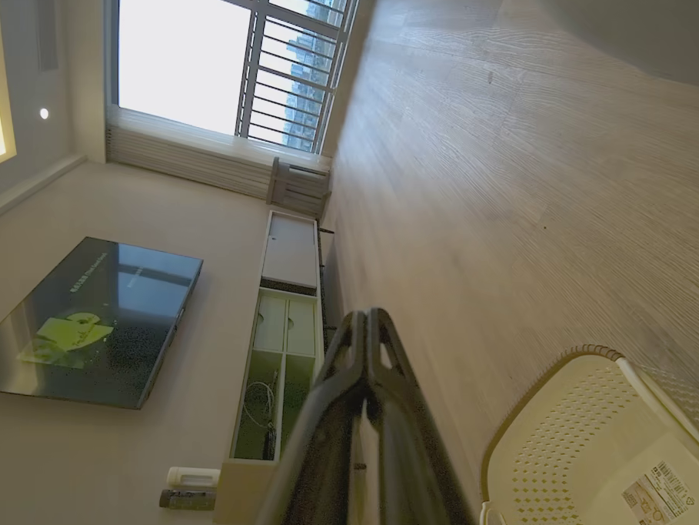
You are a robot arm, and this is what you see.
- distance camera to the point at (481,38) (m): 1.13
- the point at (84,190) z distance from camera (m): 3.44
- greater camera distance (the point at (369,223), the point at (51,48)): point at (51,48)
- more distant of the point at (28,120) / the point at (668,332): point at (28,120)
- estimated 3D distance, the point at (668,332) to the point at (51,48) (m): 4.74
